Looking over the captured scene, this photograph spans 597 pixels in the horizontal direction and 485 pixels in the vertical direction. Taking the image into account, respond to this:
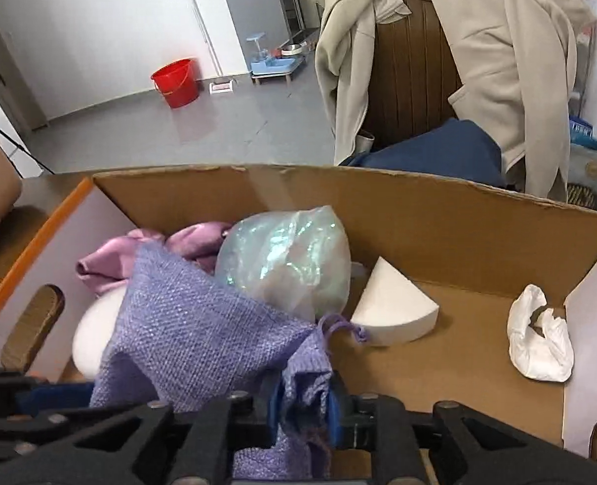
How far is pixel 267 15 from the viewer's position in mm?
2459

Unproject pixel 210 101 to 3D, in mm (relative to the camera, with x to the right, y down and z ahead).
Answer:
(-596, -985, 2359)

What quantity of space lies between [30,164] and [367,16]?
8.764 feet

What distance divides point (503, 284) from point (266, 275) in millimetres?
117

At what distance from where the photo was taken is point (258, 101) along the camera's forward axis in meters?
2.169

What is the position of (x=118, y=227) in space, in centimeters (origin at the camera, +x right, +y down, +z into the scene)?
(-12.8, -1.4, 24.0)

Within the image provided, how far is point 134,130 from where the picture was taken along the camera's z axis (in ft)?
7.782

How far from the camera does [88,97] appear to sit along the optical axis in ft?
9.735

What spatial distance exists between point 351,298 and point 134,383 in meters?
0.114

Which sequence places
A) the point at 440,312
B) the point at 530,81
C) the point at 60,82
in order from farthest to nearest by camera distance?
the point at 60,82
the point at 530,81
the point at 440,312

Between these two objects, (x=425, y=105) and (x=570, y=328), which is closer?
(x=570, y=328)

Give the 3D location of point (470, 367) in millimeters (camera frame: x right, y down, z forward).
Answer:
(83, 58, 155)

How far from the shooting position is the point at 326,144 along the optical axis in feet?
5.512

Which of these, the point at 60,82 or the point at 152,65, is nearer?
the point at 152,65

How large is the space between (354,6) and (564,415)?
2.252 feet

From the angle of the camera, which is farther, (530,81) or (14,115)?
(14,115)

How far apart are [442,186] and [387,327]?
0.221 feet

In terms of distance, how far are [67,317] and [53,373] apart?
0.129 ft

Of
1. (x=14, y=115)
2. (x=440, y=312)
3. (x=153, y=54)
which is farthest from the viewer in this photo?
(x=14, y=115)

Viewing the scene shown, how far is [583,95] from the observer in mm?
1105

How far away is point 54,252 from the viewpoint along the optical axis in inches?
7.92

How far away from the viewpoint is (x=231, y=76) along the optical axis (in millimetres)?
2446

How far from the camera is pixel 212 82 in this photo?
249.3cm
